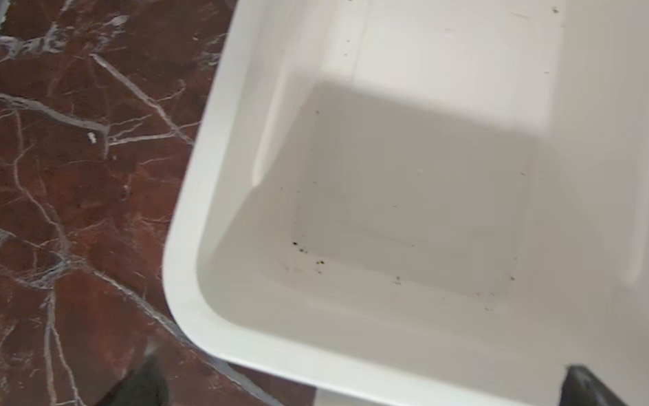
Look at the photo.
Input: how much deeper in the frame is the surface at 338,252 than the surface at 249,68
A rough figure will do. Reply in plain English.
Output: That's about 16 cm.
Input: how much deeper in the frame is the surface at 452,135 than the surface at 595,239
A rough figure will do. Reply in plain English.
Output: That's about 8 cm.
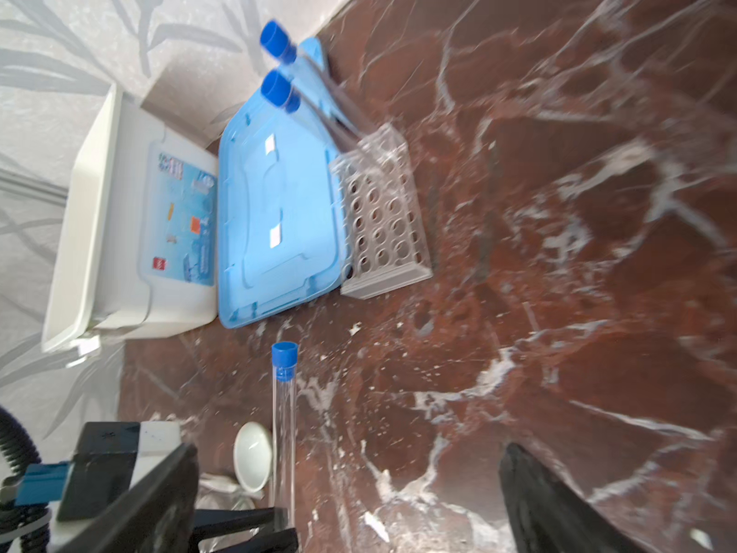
Input: how much deeper in the frame is the surface at 20,195 than the surface at 348,257
A rough figure will do. Reply in plain English.
Output: That's about 35 cm.
